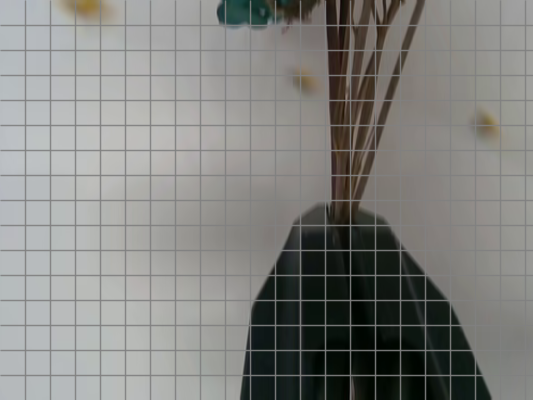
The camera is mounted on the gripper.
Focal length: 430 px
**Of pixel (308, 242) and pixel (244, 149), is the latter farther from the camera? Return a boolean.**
true

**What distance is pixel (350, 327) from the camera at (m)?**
~0.063m

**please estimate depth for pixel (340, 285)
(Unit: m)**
~0.069m

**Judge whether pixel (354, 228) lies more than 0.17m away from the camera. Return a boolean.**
false

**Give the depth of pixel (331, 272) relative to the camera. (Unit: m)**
~0.071m

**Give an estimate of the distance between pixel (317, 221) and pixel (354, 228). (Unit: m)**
~0.008m

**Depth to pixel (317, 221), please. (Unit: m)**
~0.085m

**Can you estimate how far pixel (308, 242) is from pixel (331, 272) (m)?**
~0.009m

